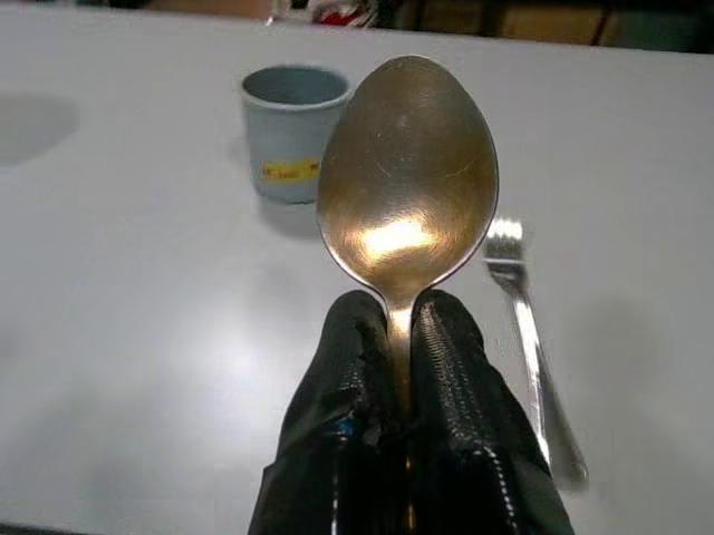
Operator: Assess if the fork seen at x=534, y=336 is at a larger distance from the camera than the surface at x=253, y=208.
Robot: Nope
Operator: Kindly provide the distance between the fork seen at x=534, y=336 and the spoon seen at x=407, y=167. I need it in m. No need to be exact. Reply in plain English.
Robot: In the real scene, the fork seen at x=534, y=336 and the spoon seen at x=407, y=167 are separated by 0.18 meters, point to point.
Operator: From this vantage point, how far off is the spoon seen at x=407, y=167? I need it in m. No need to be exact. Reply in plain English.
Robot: The spoon seen at x=407, y=167 lies at roughly 0.12 meters from the camera.
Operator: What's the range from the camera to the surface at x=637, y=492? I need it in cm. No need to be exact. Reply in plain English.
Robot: The surface at x=637, y=492 sits 20 centimeters from the camera.
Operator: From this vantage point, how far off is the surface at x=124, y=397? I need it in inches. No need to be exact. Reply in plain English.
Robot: Seen from the camera, the surface at x=124, y=397 lies at a depth of 9 inches.
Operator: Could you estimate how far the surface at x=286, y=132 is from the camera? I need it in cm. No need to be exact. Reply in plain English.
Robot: The surface at x=286, y=132 has a depth from the camera of 28 centimeters.
